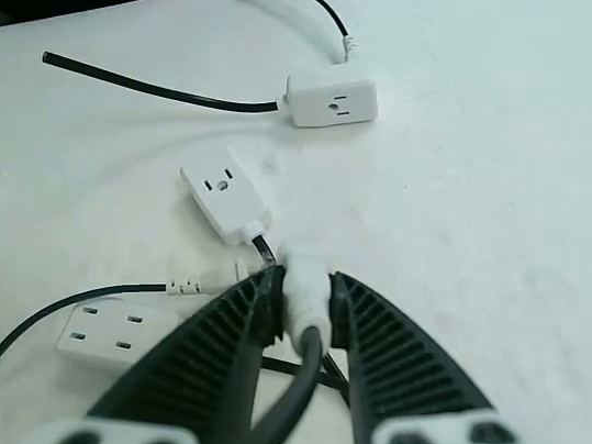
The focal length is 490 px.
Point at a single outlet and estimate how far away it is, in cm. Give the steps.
Location: (223, 193)
Edges: (203, 213), (251, 181)
Apparent span = √((251 − 203)² + (213 − 181)²) = 58 px
Actual span ≈ 2.9 cm
Distance from the camera = focal length × actual span / apparent span = 490 × 2.9 / 58 = 24.5 cm
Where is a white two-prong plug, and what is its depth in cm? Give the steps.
Location: (302, 292)
Edges: (285, 301), (330, 299)
Apparent span = √((330 − 285)² + (301 − 299)²) = 45 px
Actual span ≈ 1.2 cm
Distance from the camera = focal length × actual span / apparent span = 490 × 1.2 / 45 = 13.1 cm
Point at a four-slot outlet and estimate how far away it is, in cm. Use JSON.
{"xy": [107, 331], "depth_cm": 21.8}
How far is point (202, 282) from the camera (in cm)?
24.5
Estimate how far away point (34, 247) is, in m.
0.269
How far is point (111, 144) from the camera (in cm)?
30.8
